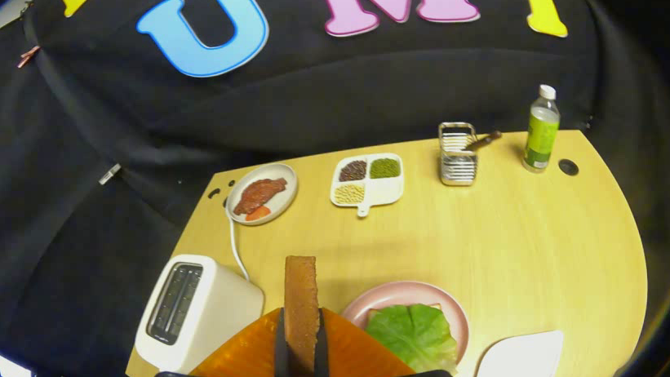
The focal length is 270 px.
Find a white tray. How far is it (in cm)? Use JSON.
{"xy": [383, 190], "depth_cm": 53.6}
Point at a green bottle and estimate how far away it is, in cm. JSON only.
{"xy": [532, 159], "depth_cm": 38.4}
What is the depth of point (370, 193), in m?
0.543
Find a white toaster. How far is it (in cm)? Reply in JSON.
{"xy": [202, 304], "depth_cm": 32.2}
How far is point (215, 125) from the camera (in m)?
0.730
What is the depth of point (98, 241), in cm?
75.1
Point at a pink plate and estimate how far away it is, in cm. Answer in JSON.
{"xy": [401, 292], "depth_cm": 36.6}
